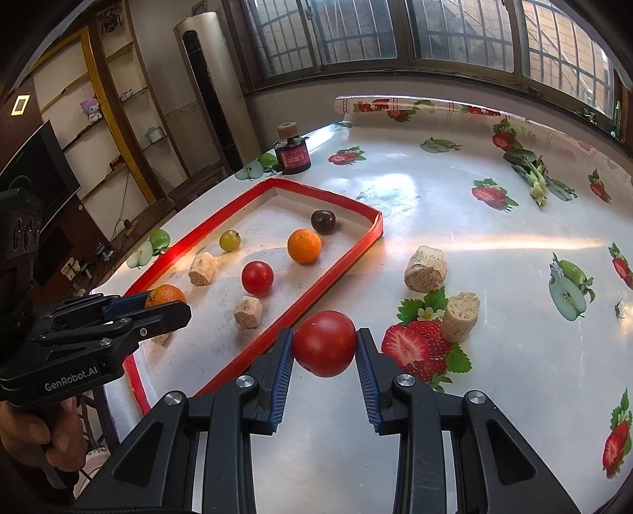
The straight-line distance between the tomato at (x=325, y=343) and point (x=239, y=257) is 0.209 meters.
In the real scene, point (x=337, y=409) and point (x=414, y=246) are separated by 0.175 meters, point to point.
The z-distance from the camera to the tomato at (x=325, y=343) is 0.105 meters.
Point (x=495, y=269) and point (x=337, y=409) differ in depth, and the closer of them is point (x=337, y=409).
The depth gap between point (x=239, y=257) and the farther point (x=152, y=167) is 1.220 meters.
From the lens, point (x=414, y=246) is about 0.242 meters away.
